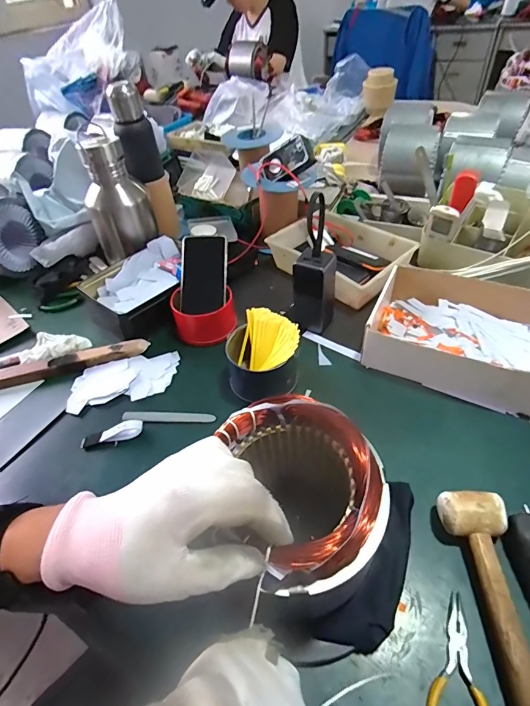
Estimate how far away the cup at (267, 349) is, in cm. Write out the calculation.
Edges: (254, 307), (254, 402)
Real size ~ 13.7 cm
Apparent size = 402 - 307 = 95 px
Focal length ~ 390 px
Distance from the camera = focal length * real size / apparent size = 390 * 13.7 / 95 = 56.2 cm
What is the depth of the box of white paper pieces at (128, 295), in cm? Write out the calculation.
Edges: (87, 305), (179, 251)
Real size ~ 19.6 cm
Apparent size = sqrt((179 - 87)**2 + (305 - 251)**2) = 107 px
Distance from the camera = focal length * real size / apparent size = 390 * 19.6 / 107 = 71.4 cm
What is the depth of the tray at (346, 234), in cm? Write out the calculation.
Edges: (269, 236), (378, 294)
Real size ~ 24.0 cm
Apparent size = sqrt((378 - 269)**2 + (294 - 236)**2) = 123 px
Distance from the camera = focal length * real size / apparent size = 390 * 24.0 / 123 = 76.1 cm
